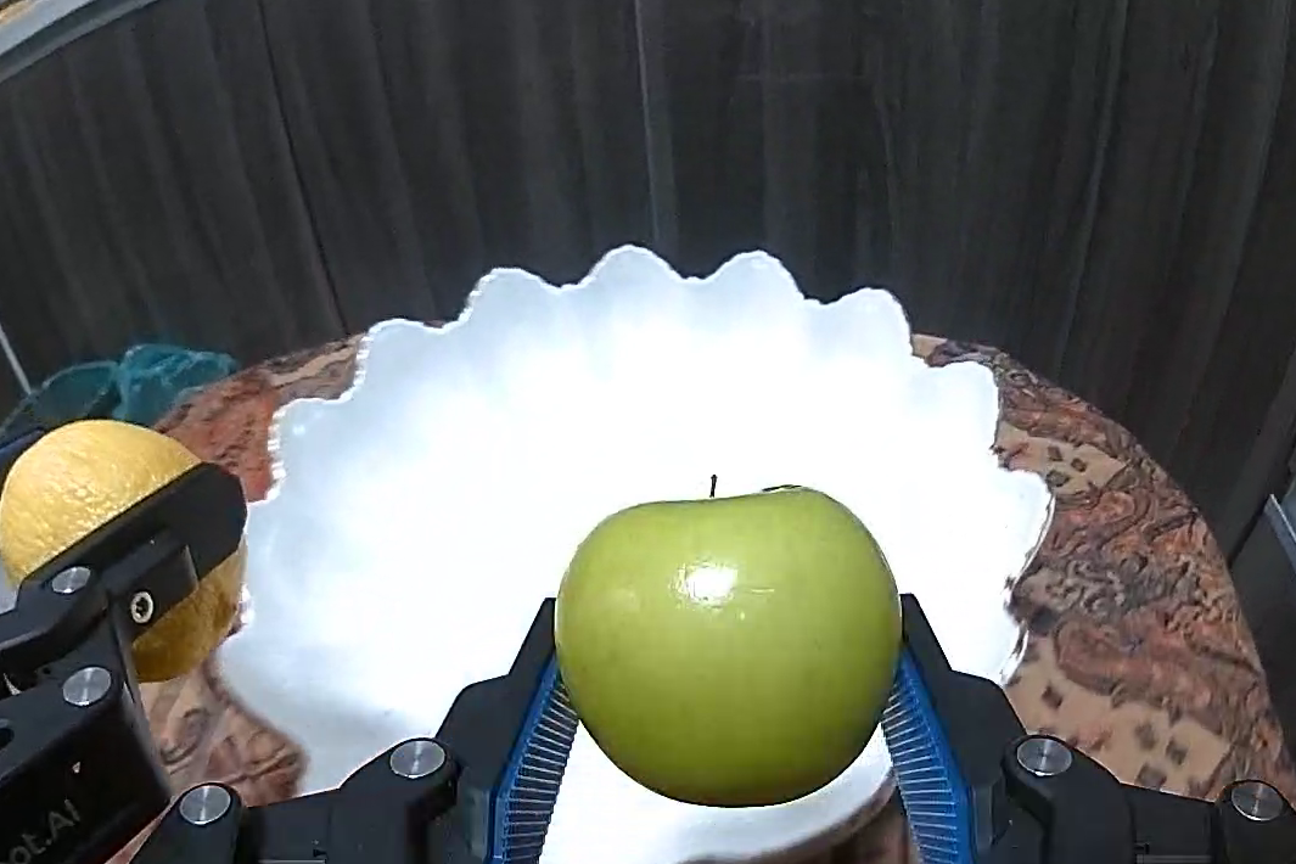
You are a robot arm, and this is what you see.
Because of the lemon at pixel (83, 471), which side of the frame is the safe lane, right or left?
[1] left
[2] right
[2]
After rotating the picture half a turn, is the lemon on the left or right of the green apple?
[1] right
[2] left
[1]
